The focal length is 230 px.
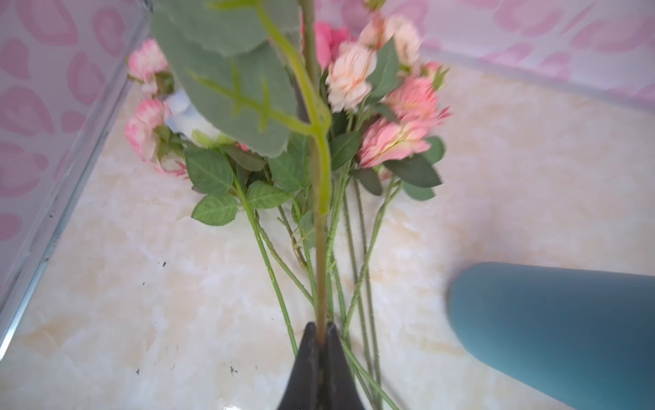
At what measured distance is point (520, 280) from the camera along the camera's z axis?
186mm

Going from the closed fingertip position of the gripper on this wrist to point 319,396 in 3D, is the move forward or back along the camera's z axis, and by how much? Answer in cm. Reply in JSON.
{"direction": "back", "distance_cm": 2.6}

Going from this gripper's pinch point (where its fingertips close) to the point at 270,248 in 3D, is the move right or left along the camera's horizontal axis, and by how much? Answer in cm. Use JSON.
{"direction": "left", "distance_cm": 5.2}

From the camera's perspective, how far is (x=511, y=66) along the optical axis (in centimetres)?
34.0

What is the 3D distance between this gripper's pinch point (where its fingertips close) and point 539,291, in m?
0.175

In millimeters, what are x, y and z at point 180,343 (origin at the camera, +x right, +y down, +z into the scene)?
(-147, 138, 244)

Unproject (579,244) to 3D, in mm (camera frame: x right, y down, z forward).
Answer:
(316, 45, 277)

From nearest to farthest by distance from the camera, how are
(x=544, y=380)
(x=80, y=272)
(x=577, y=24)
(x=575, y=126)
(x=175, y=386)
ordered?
(x=544, y=380)
(x=175, y=386)
(x=80, y=272)
(x=577, y=24)
(x=575, y=126)

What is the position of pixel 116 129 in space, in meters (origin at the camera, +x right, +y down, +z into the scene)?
(-0.258, -0.090, 0.293)

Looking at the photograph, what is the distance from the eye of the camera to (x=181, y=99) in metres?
0.208

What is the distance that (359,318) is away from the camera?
0.832 ft

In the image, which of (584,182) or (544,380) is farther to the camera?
(584,182)

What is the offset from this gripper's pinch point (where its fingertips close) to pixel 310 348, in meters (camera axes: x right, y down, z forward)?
(-0.002, -0.006, -0.017)

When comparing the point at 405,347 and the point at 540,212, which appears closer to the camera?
the point at 405,347

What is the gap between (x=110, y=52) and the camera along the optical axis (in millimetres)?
349

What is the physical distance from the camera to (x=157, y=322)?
0.247m

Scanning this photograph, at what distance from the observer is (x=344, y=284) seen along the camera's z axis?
261 mm

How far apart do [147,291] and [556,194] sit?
503 millimetres

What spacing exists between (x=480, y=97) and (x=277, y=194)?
0.306 metres

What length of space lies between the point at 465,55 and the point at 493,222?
0.239 metres

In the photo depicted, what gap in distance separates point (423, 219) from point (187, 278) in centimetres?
28.4

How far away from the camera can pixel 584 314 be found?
0.135 meters

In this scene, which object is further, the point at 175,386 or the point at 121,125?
the point at 121,125

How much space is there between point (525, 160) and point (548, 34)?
0.514ft

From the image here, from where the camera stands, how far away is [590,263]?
27.2cm

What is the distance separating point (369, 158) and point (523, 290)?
0.166 metres

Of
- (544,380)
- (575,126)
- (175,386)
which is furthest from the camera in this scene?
(575,126)
